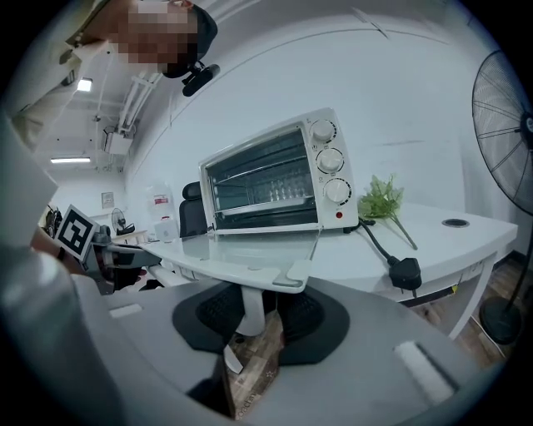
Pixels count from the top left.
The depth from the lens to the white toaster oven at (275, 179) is 20.8 in.
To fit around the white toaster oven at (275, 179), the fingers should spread 9.5 in.
